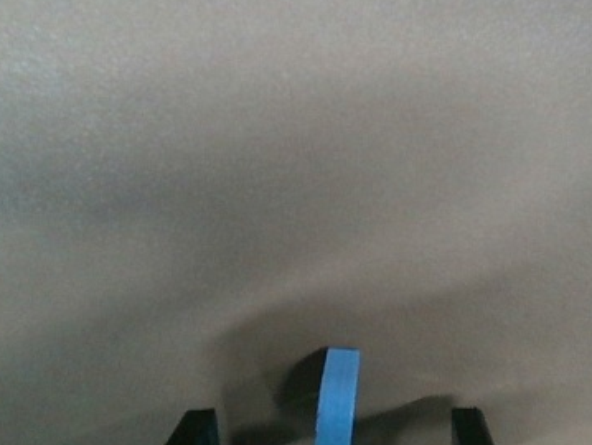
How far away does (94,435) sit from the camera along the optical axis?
0.572ft

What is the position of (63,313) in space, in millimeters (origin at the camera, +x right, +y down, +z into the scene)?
(-56, 22, 164)

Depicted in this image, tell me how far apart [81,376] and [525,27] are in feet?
0.45

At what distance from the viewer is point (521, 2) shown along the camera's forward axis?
12.8 centimetres

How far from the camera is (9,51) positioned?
0.475 ft

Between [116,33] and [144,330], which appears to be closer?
[116,33]

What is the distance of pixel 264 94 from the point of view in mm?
141

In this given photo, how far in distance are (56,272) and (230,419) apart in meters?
0.06

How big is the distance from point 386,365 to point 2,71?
0.364 feet

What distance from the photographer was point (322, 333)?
158mm

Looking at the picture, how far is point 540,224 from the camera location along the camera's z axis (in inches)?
5.62

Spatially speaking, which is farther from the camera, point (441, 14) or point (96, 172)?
point (96, 172)

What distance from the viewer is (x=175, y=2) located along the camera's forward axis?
0.450 ft

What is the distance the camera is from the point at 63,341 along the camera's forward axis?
166 millimetres

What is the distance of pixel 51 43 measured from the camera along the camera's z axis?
0.14 meters

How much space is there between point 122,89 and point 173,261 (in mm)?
41

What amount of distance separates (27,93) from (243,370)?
0.267 feet

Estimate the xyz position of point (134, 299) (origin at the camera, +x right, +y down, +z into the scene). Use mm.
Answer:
(-38, 18, 160)

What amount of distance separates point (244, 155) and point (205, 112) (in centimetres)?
1.3

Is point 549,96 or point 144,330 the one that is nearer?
point 549,96

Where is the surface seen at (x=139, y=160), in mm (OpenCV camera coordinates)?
(-35, -14, 149)
